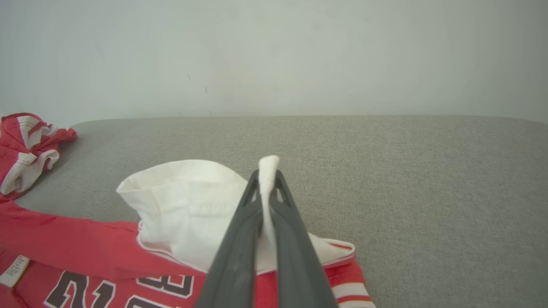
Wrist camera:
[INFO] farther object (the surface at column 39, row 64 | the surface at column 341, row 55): The surface at column 39, row 64
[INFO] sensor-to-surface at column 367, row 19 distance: 0.331 m
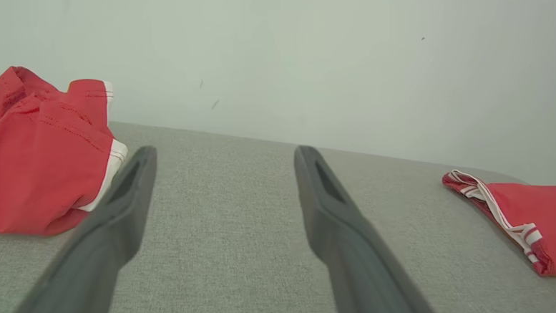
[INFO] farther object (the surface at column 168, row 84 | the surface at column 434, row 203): The surface at column 168, row 84
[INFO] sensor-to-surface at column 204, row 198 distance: 0.341 m
